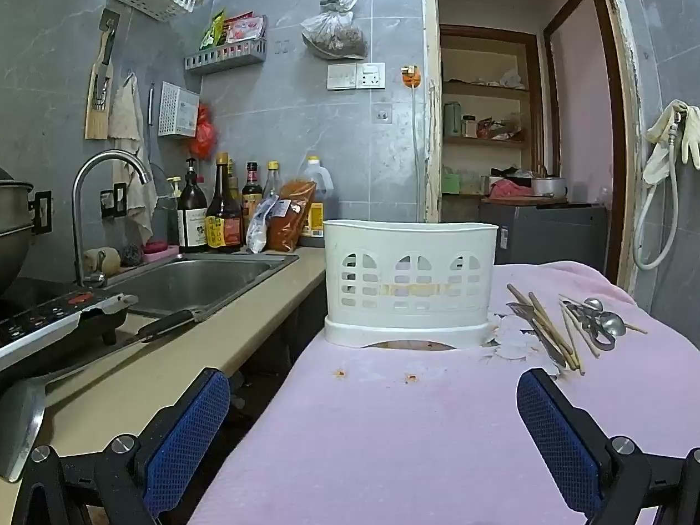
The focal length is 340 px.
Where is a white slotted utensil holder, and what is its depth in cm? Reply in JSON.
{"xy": [410, 282], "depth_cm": 33.7}
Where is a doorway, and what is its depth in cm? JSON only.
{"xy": [518, 93], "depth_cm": 195.9}
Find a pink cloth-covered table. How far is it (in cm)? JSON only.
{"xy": [424, 454], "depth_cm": 19.7}
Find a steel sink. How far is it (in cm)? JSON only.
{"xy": [202, 282], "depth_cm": 78.3}
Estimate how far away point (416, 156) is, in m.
0.93
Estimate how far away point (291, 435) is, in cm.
21.4
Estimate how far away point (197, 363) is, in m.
0.29
